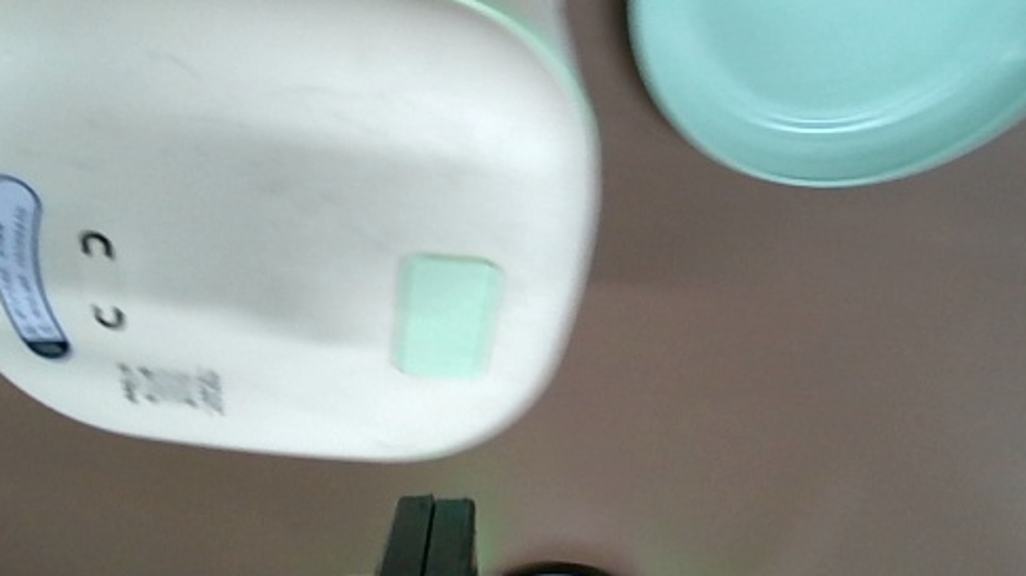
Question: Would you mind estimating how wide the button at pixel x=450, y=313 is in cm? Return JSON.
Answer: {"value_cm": 2.8}

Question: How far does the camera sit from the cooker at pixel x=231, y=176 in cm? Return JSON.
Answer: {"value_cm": 20.1}

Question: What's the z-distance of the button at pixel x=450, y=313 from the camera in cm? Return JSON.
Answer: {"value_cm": 22.7}

